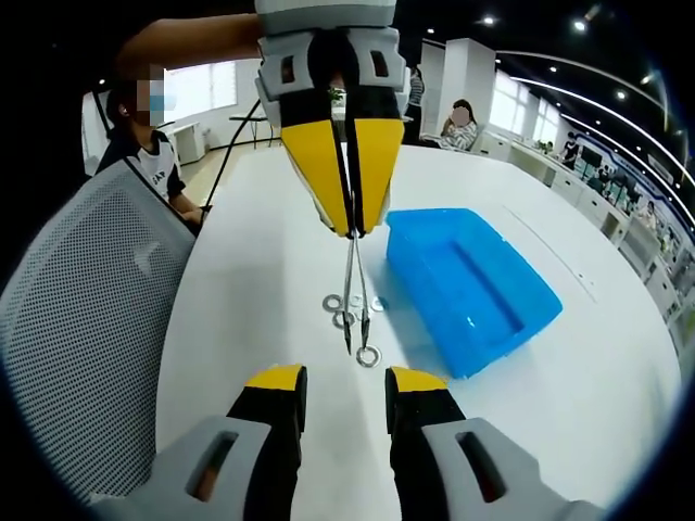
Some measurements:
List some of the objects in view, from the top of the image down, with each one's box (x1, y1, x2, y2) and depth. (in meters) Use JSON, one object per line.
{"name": "blue plastic tray", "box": [387, 208, 563, 378], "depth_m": 0.211}
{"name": "metal washer", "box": [370, 296, 388, 313], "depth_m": 0.205}

